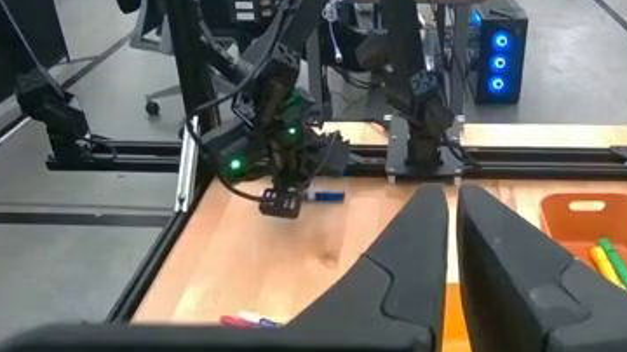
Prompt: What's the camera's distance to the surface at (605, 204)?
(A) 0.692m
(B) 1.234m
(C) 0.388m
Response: A

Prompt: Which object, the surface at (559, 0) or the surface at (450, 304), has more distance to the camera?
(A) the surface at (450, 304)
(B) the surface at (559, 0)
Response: B

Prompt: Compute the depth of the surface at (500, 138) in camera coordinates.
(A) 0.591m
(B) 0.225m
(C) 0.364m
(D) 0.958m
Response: D

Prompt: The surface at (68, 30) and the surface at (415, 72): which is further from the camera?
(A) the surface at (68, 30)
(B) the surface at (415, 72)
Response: A

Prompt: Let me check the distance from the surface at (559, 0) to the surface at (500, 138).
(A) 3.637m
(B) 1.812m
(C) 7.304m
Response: A

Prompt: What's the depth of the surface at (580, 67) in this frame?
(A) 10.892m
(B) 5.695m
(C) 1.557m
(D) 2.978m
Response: D

